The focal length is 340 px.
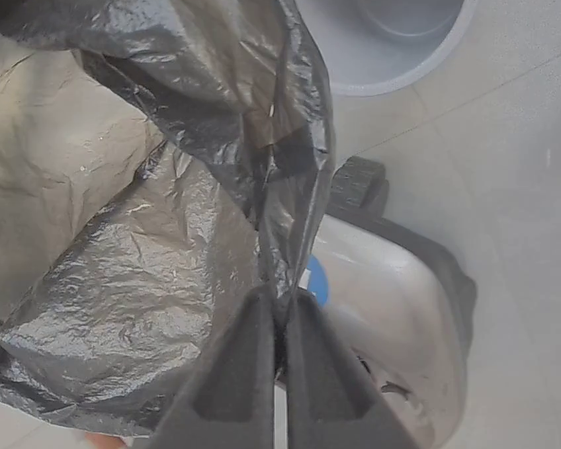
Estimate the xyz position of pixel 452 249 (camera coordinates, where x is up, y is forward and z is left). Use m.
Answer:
(-0.057, 0.590, -0.303)

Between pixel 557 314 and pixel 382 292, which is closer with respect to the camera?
pixel 382 292

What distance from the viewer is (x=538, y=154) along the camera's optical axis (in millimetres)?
427

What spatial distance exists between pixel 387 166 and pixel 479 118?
176 millimetres

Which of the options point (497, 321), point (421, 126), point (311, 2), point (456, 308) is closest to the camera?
point (311, 2)

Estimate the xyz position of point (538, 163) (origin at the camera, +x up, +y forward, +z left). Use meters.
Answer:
(0.064, 0.433, -0.381)

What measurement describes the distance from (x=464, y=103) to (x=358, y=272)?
11.42 inches

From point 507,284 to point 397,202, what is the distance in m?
0.252

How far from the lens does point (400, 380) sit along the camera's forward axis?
0.454 metres

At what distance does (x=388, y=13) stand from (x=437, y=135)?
204 mm

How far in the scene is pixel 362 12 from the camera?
0.437 meters

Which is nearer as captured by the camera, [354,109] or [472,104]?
[472,104]

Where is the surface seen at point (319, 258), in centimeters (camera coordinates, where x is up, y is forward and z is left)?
(-4.1, 42.3, -4.6)

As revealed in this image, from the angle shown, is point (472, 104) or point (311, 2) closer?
point (311, 2)

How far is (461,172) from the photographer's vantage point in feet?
1.669

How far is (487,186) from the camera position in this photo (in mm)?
498

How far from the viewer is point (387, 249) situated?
0.399 metres

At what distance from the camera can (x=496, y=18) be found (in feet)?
1.170

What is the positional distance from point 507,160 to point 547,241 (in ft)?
0.518

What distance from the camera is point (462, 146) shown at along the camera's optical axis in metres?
0.487

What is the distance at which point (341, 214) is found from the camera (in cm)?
43.4

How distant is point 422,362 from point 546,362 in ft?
1.332

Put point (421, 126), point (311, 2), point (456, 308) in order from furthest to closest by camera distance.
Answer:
point (421, 126) → point (456, 308) → point (311, 2)
